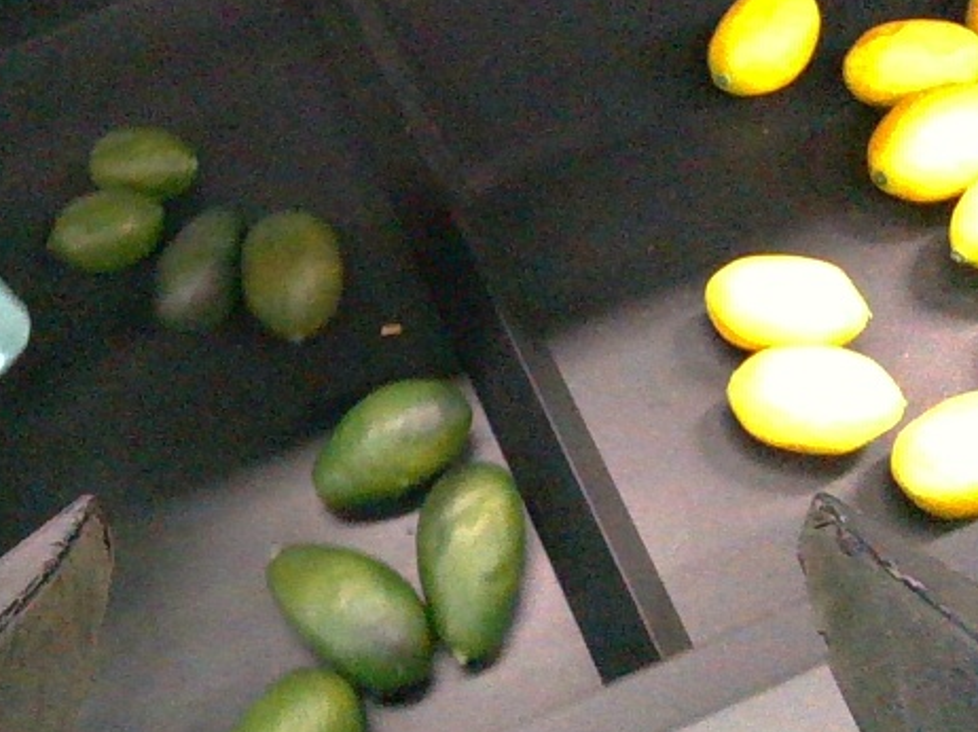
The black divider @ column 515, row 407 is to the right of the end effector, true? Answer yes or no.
yes
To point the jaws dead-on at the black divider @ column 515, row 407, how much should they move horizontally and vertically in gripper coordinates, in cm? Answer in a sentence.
To line the gripper up with the black divider @ column 515, row 407 in its own frame, it should move 7.6 cm right and 21.2 cm down.
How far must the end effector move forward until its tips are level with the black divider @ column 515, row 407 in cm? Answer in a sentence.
The black divider @ column 515, row 407 lies ahead of the gripper tips, along the gripper axis, by 32.2 cm.
